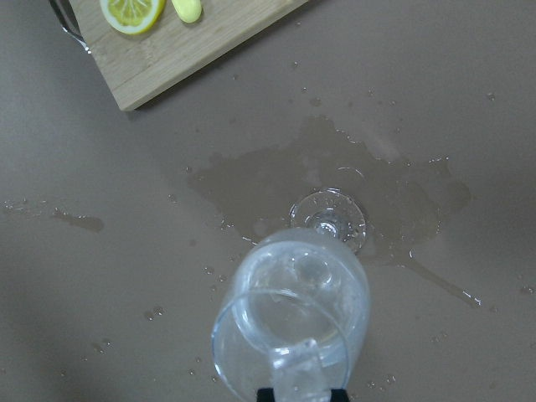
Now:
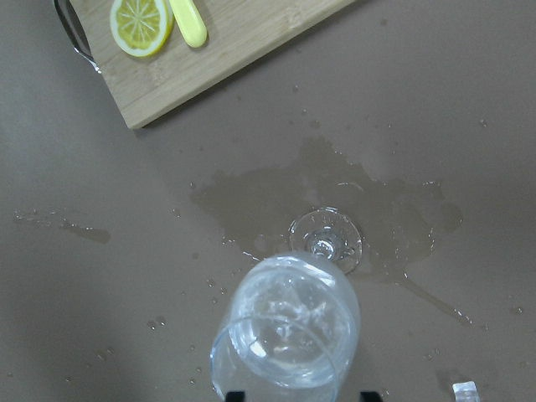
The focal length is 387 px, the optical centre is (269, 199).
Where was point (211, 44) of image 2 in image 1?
[206, 19]
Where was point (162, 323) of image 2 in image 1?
[160, 313]
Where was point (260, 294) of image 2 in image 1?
[264, 270]
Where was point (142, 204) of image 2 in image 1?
[137, 190]
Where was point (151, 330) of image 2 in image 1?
[148, 321]
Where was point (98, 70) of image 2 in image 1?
[88, 50]
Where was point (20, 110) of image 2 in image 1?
[8, 94]
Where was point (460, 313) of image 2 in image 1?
[468, 295]
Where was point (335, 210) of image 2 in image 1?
[337, 191]
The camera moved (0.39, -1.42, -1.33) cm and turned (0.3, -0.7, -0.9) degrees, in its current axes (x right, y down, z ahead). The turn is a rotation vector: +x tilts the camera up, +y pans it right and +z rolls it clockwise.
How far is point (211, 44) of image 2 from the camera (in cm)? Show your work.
In image 1: (206, 19)
Lens distortion: small
Corrected for the turn = (206, 19) rotated by (-0.3, 0.7, 0.9) degrees = (214, 21)
Disparity in y = 21 - 44 = -23 px
Pixels from centre = 21 - 199 = -178 px
Depth = (focal length * move down - pixels from centre * move ahead) / disparity = (387 * (-1.42) - (-178) * (-1.33)) / (-23) = (-549.54 - 236.74) / (-23) = -786.28 / (-23) = 34.2 cm
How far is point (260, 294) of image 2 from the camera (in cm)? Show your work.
In image 1: (264, 270)
Lens distortion: small
Corrected for the turn = (264, 270) rotated by (-0.3, 0.7, 0.9) degrees = (268, 272)
Disparity in y = 272 - 294 = -22 px
Pixels from centre = 272 - 199 = 73 px
Depth = (focal length * move down - pixels from centre * move ahead) / disparity = (387 * (-1.42) - 73 * (-1.33)) / (-22) = (-549.54 - (-97.09)) / (-22) = -452.45 / (-22) = 20.6 cm
